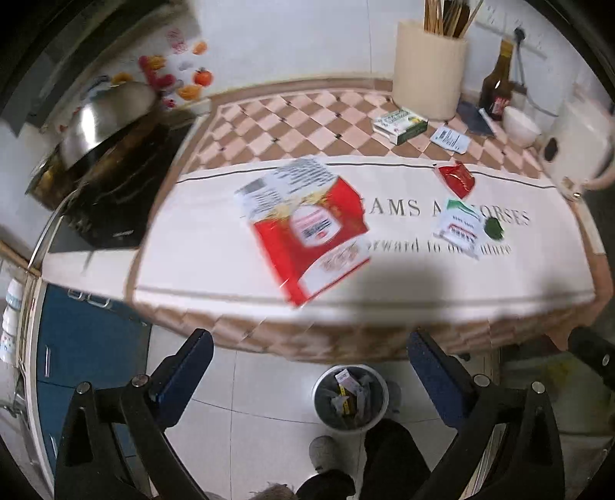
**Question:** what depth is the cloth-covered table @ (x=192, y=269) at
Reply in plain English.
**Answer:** The depth of the cloth-covered table @ (x=192, y=269) is 30.8cm.

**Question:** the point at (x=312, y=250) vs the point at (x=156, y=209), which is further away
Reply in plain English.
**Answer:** Looking at the point at (x=312, y=250) and the point at (x=156, y=209), the one further back is the point at (x=156, y=209).

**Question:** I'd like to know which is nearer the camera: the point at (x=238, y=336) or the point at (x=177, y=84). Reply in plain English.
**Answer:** Measured from the camera, the closer of the point at (x=238, y=336) and the point at (x=177, y=84) is the point at (x=238, y=336).

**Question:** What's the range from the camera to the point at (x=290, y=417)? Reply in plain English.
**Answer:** From the lens, the point at (x=290, y=417) is about 86.1cm away.

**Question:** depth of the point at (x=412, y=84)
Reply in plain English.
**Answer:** The distance between the camera and the point at (x=412, y=84) comes out to 35.4cm.

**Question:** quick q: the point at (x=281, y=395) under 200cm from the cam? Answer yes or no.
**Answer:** Yes

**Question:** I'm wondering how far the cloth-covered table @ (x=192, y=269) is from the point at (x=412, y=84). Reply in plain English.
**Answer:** Measured in 3D, the distance from the point at (x=412, y=84) to the cloth-covered table @ (x=192, y=269) is 53.5cm.

